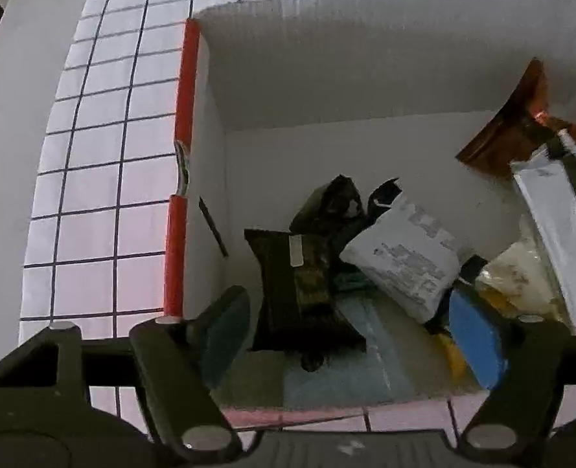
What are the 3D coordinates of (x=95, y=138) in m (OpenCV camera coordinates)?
(-0.152, -0.070, 0.353)

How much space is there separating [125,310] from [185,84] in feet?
0.475

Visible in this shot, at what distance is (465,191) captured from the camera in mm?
308

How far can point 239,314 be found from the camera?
5.18 inches

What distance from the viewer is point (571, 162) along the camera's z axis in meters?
0.238

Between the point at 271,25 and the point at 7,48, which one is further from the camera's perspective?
the point at 7,48

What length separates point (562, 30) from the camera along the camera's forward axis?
0.858 feet

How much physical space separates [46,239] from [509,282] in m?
0.305

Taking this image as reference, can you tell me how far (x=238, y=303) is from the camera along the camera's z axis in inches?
5.20

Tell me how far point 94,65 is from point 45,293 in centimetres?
21.0

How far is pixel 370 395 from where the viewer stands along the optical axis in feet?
0.842

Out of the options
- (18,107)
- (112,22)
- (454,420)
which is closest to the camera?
(454,420)

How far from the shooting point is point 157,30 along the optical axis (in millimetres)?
405

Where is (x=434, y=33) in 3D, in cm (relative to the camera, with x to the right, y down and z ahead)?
(8.9, -12.3, 27.1)

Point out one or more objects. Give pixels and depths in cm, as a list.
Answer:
- dark pack (293,286): 23.4 cm
- box (187,110): 22.4 cm
- table (149,110): 36.1 cm

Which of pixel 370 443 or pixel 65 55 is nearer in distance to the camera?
pixel 370 443

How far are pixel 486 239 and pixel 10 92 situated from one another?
1.395ft

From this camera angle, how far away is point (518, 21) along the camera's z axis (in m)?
0.260
